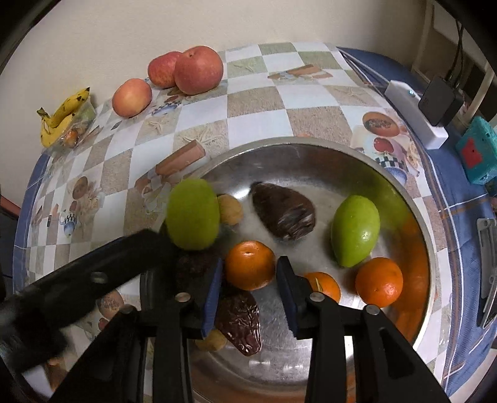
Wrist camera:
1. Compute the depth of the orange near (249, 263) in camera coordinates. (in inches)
4.8
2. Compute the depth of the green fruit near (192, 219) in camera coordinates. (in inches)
4.7
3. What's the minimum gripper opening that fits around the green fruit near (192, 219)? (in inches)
1.5
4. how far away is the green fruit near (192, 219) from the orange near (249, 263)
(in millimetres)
47
